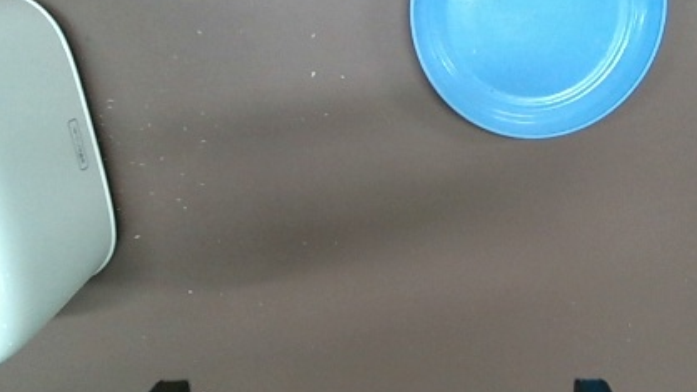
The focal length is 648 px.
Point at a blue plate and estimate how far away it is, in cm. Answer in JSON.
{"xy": [539, 6], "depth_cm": 50.3}
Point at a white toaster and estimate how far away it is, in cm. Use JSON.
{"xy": [6, 160], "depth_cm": 37.3}
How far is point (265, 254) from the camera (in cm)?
54.3
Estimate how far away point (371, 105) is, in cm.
51.9
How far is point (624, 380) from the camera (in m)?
0.61
